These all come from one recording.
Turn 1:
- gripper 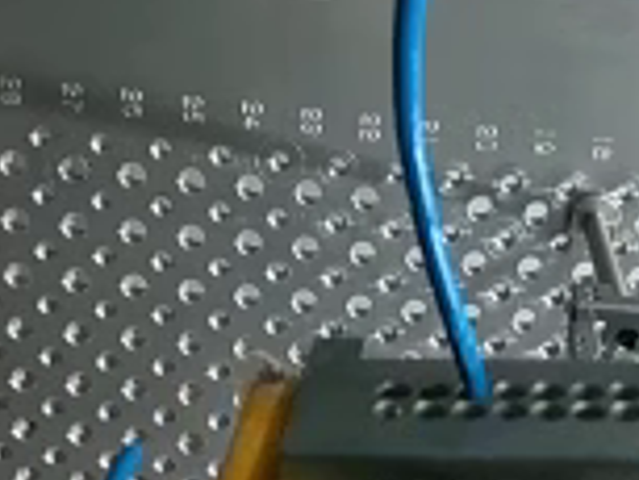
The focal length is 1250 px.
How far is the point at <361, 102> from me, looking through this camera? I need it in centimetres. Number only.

44.5

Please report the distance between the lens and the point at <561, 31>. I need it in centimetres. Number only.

41.8

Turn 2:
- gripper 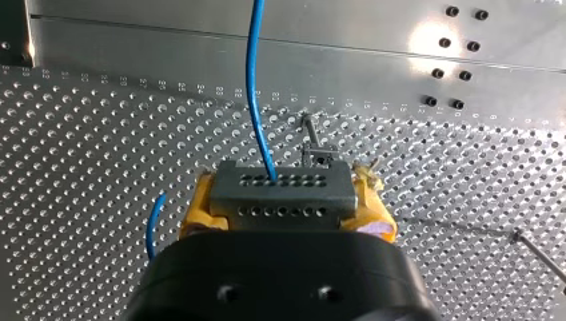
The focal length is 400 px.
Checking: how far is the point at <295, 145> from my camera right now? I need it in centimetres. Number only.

44.8

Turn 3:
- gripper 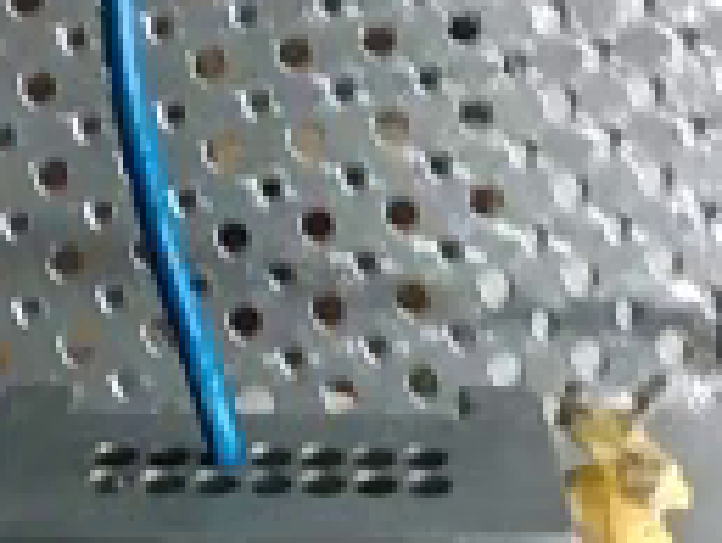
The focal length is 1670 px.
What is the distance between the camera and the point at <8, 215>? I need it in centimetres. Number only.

38.9

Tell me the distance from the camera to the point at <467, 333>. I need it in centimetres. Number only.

39.7

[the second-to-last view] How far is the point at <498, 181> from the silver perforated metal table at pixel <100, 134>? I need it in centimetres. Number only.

45.7

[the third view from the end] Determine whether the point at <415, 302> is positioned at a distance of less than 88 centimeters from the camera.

Yep.

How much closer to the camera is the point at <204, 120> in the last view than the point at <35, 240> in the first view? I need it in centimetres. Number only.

8.0

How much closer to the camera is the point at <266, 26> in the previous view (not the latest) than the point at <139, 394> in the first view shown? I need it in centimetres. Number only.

8.7

